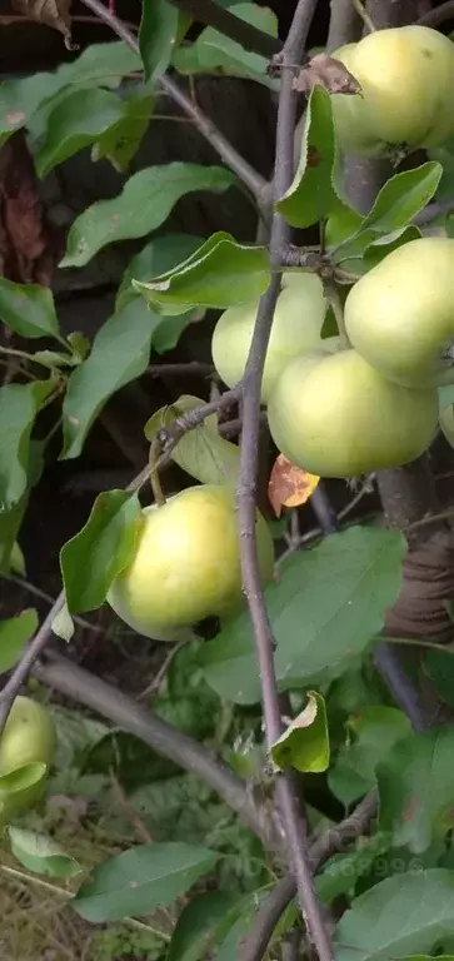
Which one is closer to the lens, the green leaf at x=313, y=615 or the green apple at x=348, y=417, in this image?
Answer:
the green apple
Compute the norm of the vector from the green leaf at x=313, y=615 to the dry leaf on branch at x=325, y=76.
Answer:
roughly 25 cm
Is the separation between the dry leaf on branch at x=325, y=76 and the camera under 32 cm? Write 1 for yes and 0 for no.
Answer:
0
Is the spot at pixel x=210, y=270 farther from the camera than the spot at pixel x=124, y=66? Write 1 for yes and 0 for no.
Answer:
0
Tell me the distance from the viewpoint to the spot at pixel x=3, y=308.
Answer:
roughly 86 cm
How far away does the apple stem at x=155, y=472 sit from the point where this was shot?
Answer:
roughly 60 cm
